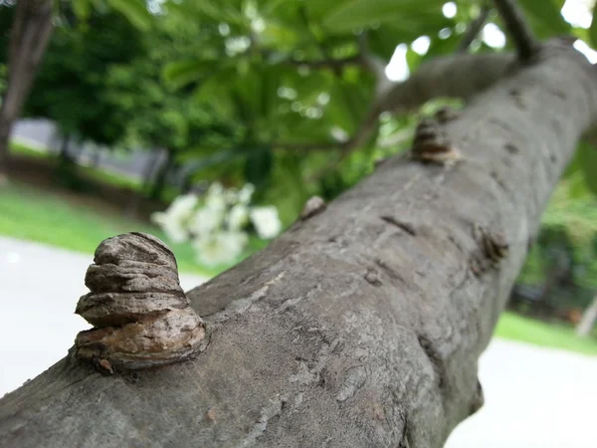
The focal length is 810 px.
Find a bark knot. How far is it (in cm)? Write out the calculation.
Position in the image: (136, 308)
Edges: (124, 234), (145, 367)
Apparent size = √((145 - 124)² + (367 - 234)²) = 135 px
Physical size ≈ 2.8 cm
Distance = focal length × physical size / apparent size = 810 × 2.8 / 135 = 16.8 cm
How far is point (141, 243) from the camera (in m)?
0.171
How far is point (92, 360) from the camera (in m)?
0.168
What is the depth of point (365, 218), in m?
0.201
